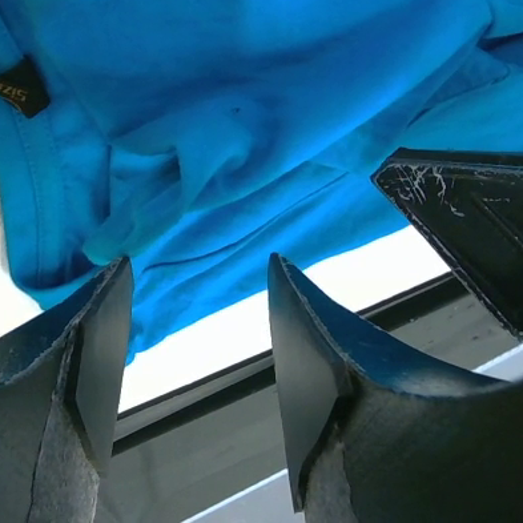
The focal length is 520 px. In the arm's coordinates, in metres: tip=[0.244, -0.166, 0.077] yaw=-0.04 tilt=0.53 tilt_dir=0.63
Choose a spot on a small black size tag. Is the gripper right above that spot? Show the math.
Small black size tag: pixel (19, 84)
Spot straight below the gripper: (131, 177)
Gap right in the picture ≈ -0.034 m
Gap up in the picture ≈ 0.041 m
Picture right, in the arm's axes = (cos(yaw), sin(yaw)) = (cos(-0.04), sin(-0.04)) = (0.999, -0.040)
Picture up, in the arm's axes = (-sin(yaw), cos(yaw)) = (0.040, 0.999)
Move = gap right × picture right + gap up × picture up = -0.034 × (0.999, -0.040) + 0.041 × (0.040, 0.999) = (-0.032, 0.042) m
Target = tip + move = (0.244, -0.166) + (-0.032, 0.042) = (0.212, -0.124) m
Distance to move = √((-0.032)² + 0.042²) = 0.053 m
Lined up (within 0.02 m)? 0.053 ≥ 0.02, so no
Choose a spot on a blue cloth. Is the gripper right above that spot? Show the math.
Blue cloth: pixel (241, 43)
Spot straight below the gripper: (131, 177)
Gap right in the picture ≈ 0.044 m
Gap up in the picture ≈ 0.045 m
Picture right, in the arm's axes = (cos(yaw), sin(yaw)) = (cos(-0.04), sin(-0.04)) = (0.999, -0.040)
Picture up, in the arm's axes = (-sin(yaw), cos(yaw)) = (0.040, 0.999)
Move = gap right × picture right + gap up × picture up = 0.044 × (0.999, -0.040) + 0.045 × (0.040, 0.999) = (0.046, 0.043) m
Target = tip + move = (0.244, -0.166) + (0.046, 0.043) = (0.290, -0.123) m
Distance to move = √(0.046² + 0.043²) = 0.063 m
Lined up (within 0.02 m)? 0.063 ≥ 0.02, so no
